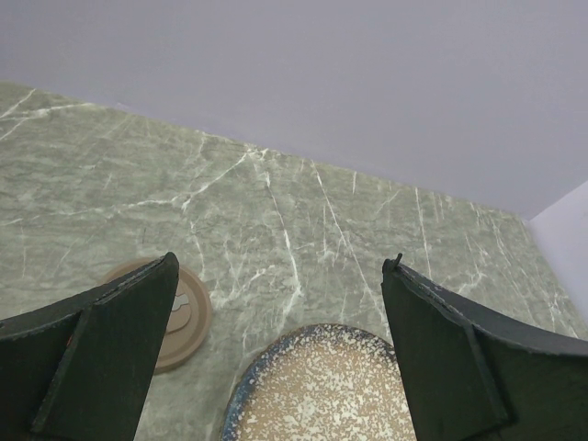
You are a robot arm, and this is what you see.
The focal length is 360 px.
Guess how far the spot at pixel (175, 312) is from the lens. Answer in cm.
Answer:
about 35.8 cm
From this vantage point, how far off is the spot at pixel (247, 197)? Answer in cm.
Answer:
about 51.8 cm
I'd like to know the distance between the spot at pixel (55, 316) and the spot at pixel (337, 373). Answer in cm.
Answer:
about 36.8 cm
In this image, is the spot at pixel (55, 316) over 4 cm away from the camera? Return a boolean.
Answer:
true
